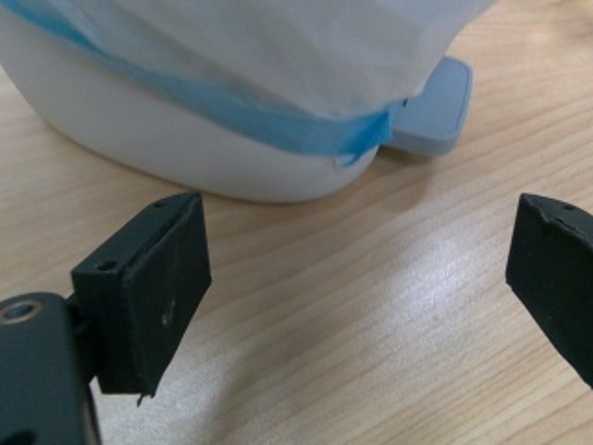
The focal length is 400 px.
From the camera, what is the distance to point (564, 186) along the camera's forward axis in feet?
0.643

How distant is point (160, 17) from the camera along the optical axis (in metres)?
0.095

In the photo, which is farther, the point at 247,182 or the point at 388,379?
the point at 247,182

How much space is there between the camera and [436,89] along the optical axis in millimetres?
185

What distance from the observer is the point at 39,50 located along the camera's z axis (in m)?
0.142

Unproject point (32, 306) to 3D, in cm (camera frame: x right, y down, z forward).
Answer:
(-4.4, 1.4, 7.1)

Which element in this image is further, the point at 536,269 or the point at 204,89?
the point at 204,89

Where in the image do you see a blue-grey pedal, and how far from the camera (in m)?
(432, 106), 0.178 m

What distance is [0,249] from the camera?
0.159 meters

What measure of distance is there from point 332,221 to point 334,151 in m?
0.040

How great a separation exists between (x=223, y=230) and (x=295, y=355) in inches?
2.34

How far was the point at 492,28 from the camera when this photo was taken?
0.292 meters

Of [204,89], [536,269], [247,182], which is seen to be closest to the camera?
[536,269]

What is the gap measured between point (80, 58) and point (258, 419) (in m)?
0.127

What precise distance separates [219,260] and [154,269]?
8.2cm

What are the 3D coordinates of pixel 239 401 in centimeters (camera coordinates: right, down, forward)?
(-1.8, 5.7, 13.0)

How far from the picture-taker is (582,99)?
0.245 metres

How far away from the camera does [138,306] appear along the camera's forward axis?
73 mm
